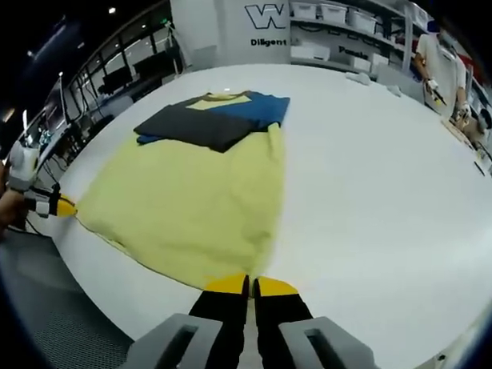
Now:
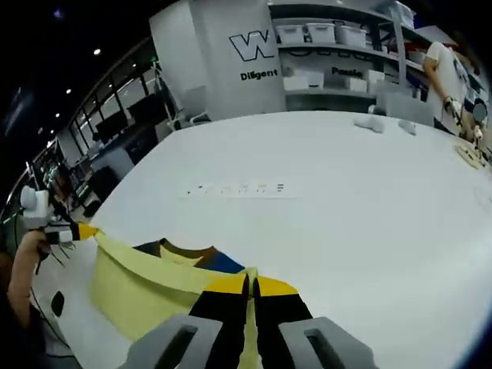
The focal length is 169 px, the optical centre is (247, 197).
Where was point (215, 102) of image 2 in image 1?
[223, 61]
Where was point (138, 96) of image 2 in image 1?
[145, 54]
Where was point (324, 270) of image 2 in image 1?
[312, 111]
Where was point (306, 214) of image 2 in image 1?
[298, 95]
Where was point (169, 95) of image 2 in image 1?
[179, 52]
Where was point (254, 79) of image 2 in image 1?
[263, 46]
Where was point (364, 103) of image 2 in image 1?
hidden
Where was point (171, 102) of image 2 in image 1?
[180, 59]
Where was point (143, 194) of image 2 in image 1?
[165, 99]
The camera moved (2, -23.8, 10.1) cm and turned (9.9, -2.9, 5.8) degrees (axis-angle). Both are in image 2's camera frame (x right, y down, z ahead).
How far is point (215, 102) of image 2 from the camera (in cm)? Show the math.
In image 1: (223, 61)
Lens distortion: too large to triangulate
Depth by eye: about 209.5 cm
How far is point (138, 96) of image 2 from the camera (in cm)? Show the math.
In image 1: (145, 54)
Lens distortion: too large to triangulate
Depth by eye: about 259.7 cm
